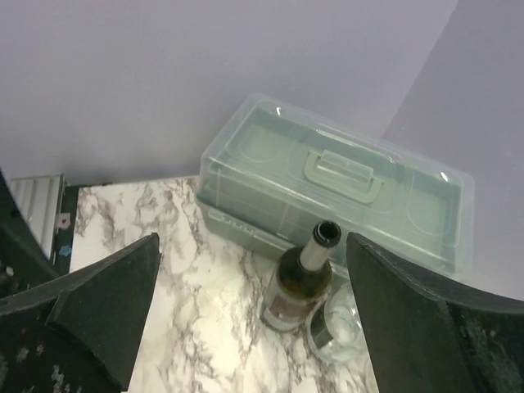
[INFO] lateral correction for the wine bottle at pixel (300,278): right
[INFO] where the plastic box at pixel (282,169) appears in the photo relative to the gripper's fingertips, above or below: above
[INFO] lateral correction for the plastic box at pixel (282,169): right
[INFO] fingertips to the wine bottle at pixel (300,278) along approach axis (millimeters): 93
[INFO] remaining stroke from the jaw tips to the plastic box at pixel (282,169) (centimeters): 25.4
